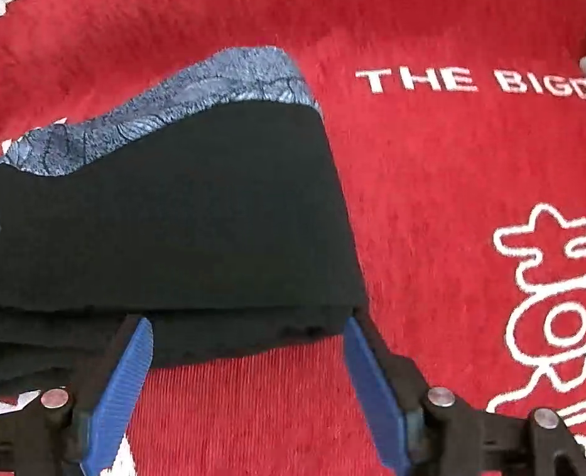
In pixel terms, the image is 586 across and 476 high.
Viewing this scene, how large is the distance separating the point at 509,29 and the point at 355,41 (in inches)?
6.32

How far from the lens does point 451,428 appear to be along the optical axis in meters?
0.068

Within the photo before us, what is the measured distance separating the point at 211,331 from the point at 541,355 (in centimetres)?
18.1

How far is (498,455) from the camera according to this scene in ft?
0.215

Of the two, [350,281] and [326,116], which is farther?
[326,116]

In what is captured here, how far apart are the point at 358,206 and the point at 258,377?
0.364 feet

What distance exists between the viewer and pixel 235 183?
19.8 cm

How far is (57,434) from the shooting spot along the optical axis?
0.062 metres

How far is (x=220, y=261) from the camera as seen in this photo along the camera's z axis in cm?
18.4

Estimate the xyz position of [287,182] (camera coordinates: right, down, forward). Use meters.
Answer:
(-0.003, -0.029, 0.199)

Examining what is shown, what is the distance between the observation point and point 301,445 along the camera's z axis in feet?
0.555

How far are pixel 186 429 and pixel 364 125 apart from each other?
0.217 metres

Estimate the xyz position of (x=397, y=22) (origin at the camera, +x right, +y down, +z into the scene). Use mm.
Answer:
(96, -186, 293)

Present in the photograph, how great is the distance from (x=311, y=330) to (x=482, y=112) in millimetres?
203

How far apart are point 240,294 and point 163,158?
9.3cm

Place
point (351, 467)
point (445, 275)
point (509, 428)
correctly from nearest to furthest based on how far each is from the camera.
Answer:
point (509, 428)
point (351, 467)
point (445, 275)

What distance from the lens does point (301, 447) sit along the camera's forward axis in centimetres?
16.9

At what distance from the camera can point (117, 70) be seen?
31.0 centimetres

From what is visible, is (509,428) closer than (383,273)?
Yes

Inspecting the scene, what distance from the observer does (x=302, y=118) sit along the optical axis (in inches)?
8.72

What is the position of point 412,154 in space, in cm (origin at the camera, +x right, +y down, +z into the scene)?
(7.9, -5.3, 24.0)

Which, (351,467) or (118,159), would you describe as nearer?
(351,467)

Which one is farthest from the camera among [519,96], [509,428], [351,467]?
[519,96]
